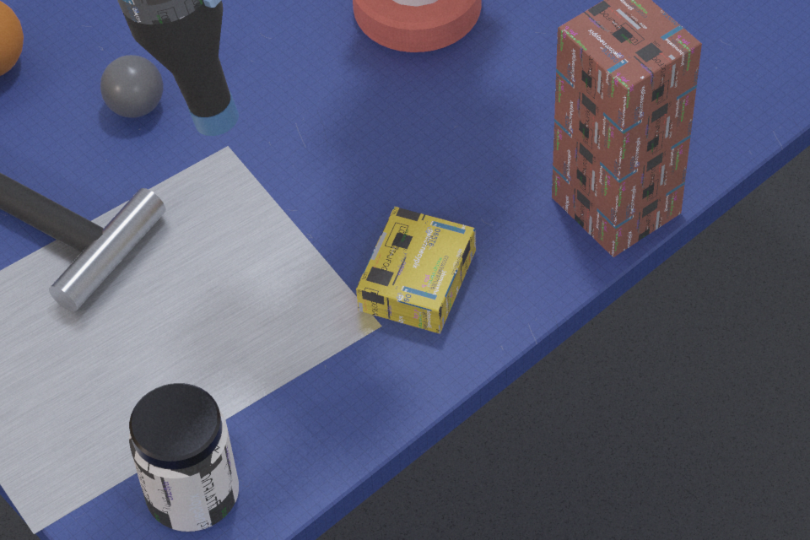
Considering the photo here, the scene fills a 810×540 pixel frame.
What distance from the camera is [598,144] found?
1.440 m

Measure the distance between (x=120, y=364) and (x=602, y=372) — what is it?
2.831 feet

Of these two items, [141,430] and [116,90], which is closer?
[141,430]

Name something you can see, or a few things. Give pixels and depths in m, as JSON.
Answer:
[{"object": "box", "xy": [416, 269], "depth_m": 1.482}]

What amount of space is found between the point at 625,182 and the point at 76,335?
0.425 metres

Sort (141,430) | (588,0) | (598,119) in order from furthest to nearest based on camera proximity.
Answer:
(588,0), (598,119), (141,430)

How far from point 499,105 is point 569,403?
0.661 metres

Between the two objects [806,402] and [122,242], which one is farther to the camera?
[806,402]

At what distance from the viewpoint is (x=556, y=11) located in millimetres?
1672

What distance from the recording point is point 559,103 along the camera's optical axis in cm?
145.8

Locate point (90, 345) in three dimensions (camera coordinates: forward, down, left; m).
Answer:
(1.490, 0.056, 0.235)

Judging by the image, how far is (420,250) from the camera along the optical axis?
149.3 cm

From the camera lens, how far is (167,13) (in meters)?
1.206

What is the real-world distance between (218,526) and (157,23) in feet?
1.240

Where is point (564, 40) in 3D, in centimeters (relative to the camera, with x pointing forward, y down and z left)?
(140.0, -16.1, -11.2)

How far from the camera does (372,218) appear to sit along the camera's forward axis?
155.0 centimetres

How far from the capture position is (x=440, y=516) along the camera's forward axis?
83.69 inches

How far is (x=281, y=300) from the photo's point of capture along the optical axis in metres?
1.508
